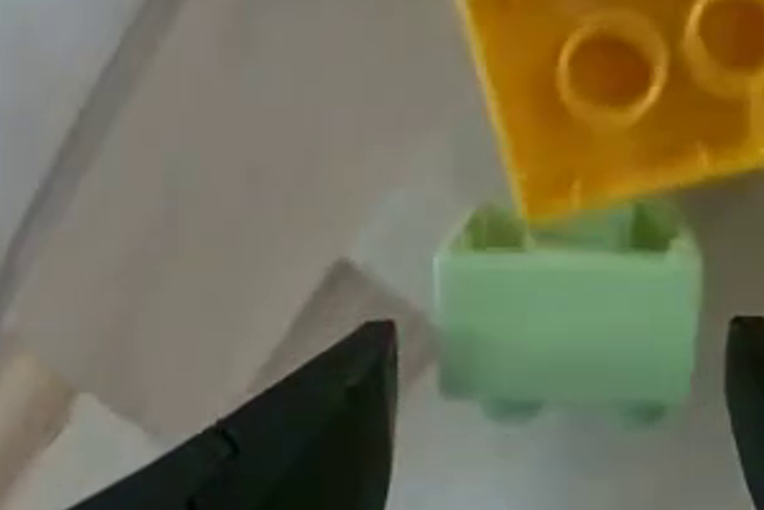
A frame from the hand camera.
Before grasping, the arm should get the small light-green block at [569, 314] into the image centre. Should the camera yaw right or left?
right
Is the small light-green block at [569, 314] more or less of a hazard to an arm working on the right side of the view than to one on the left?
more
